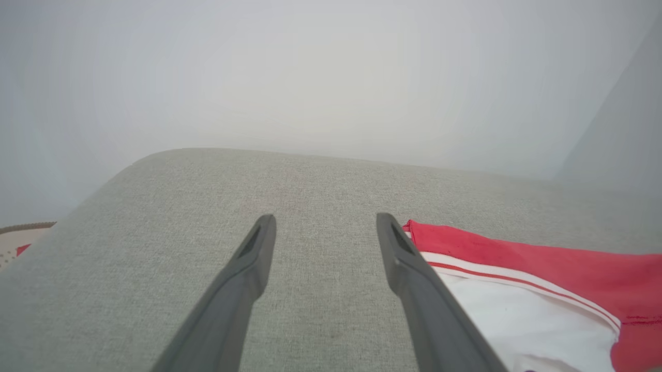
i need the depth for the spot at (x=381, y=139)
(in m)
0.637m, roughly.
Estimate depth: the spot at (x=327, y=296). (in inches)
It's about 8.3in away.
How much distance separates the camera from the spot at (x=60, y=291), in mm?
It's about 203mm away.
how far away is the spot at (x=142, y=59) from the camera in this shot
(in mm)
That's 540mm.
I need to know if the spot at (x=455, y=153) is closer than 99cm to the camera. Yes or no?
Yes
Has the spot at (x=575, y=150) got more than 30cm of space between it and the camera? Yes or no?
Yes
